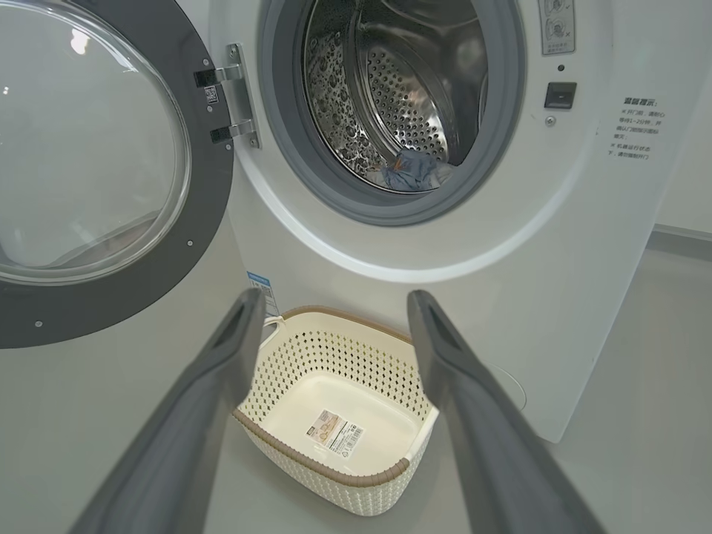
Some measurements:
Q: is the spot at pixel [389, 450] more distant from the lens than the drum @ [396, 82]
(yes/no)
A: No.
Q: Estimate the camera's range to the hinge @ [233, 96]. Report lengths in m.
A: The camera is 0.516 m from the hinge @ [233, 96].
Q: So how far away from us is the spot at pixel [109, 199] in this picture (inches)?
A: Somewhere near 15.4 in.
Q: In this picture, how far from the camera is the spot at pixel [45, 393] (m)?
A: Depth: 0.669 m.
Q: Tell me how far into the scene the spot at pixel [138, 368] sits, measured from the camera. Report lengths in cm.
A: Close to 72.1 cm.
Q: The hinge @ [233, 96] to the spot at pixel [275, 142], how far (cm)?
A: Roughly 8.3 cm in a straight line.
